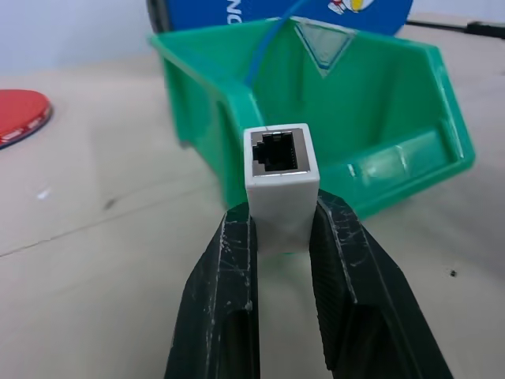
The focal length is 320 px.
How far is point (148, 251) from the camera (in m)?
0.156
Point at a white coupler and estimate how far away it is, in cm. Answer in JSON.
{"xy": [280, 183], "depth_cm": 7.6}
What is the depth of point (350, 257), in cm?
6.4
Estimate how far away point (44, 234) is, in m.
0.172
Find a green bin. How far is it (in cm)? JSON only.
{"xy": [379, 103], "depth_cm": 18.5}
